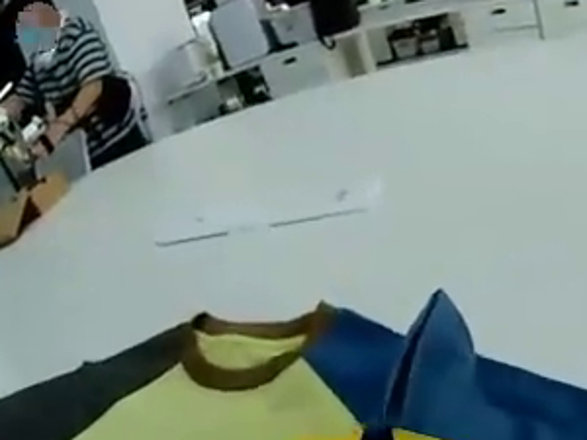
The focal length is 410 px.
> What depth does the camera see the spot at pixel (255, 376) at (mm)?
about 256 millimetres
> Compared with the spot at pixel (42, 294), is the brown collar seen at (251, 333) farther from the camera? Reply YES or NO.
NO
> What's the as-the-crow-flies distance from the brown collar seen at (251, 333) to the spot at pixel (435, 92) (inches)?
about 20.6 inches
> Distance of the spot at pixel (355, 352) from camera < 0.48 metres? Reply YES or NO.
YES
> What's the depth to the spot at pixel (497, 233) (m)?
about 0.295 metres
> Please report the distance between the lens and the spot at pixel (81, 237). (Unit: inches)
about 29.4 inches
